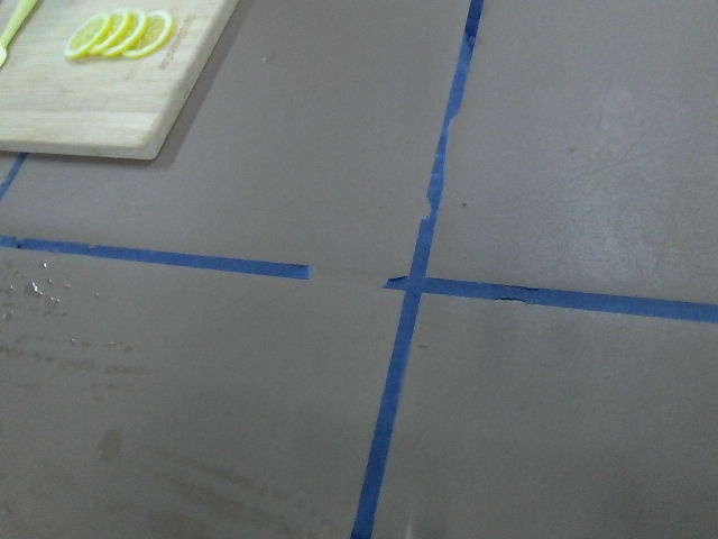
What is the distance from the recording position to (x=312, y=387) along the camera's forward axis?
0.975ft

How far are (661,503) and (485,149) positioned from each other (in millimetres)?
221

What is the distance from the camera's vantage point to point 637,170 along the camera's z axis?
0.306 meters

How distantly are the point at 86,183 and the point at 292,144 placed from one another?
0.186 m

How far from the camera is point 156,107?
430mm

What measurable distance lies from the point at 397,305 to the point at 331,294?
0.043 m

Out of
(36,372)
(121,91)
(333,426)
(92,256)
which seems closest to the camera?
(333,426)

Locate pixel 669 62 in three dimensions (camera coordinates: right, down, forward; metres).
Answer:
(0.200, -0.133, 0.335)

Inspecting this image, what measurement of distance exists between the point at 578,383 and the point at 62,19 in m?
0.603

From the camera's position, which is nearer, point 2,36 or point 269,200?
point 269,200

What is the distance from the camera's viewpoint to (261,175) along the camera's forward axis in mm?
386

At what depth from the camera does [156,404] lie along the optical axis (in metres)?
0.320

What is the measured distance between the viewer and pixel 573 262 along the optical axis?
0.291m

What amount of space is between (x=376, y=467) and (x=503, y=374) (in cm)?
8.2

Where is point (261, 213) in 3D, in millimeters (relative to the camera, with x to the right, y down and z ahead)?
(-70, -38, 369)

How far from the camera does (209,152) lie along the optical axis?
0.413 m

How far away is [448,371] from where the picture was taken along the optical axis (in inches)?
11.05

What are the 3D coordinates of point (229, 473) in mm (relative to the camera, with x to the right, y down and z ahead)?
(-72, 114, 287)

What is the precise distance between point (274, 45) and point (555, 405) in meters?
0.371

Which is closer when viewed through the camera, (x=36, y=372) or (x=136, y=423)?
(x=136, y=423)

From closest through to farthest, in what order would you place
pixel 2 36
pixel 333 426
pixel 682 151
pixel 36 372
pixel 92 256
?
pixel 333 426, pixel 682 151, pixel 36 372, pixel 92 256, pixel 2 36

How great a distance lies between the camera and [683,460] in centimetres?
23.4

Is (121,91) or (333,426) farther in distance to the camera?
(121,91)
